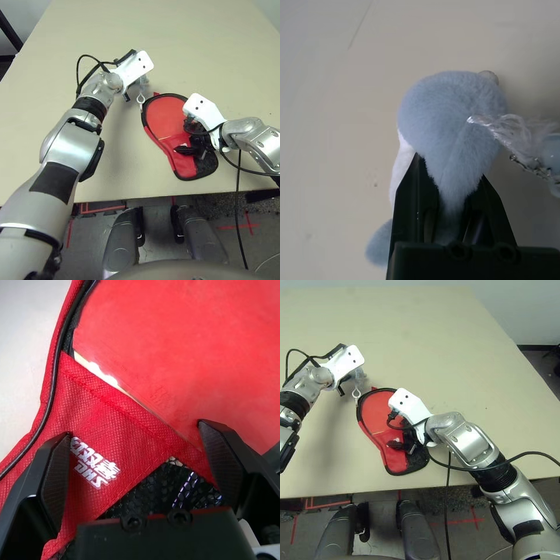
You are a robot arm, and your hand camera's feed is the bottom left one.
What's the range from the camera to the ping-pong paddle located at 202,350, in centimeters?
14.2 centimeters
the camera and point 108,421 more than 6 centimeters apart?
Yes
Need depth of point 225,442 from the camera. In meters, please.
0.095 meters
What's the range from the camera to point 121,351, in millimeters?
143 millimeters
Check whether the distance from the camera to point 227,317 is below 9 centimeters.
No
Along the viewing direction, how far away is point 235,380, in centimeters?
13.9 centimeters
